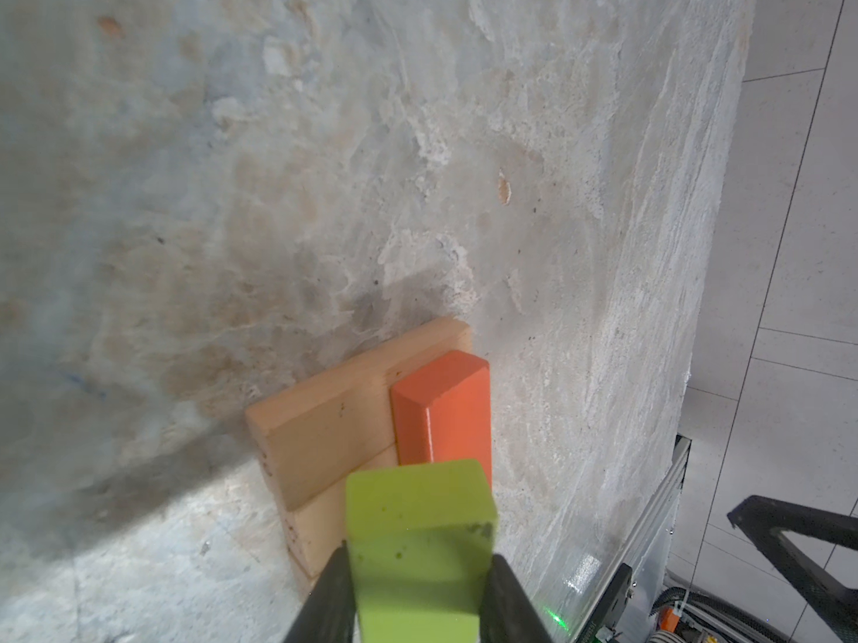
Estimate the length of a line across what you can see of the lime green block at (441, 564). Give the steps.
True size ≈ 2.8 cm
Edges: (352, 574), (490, 559)
Apparent size = √((490 − 352)² + (574 − 559)²) = 139 px
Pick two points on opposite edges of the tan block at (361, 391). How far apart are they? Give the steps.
True size ≈ 2.8 cm
Edges: (347, 360), (388, 446)
Apparent size = √((388 − 347)² + (446 − 360)²) = 95 px
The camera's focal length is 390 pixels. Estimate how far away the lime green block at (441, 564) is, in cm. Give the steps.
Depth = focal length × true size / apparent size = 390 × 2.8 / 139 = 7.9 cm
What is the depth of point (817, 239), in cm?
39.1
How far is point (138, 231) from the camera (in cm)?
7.9
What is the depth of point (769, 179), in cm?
39.8
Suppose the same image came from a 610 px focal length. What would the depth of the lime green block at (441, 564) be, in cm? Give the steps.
Depth = focal length × true size / apparent size = 610 × 2.8 / 139 = 12.3 cm
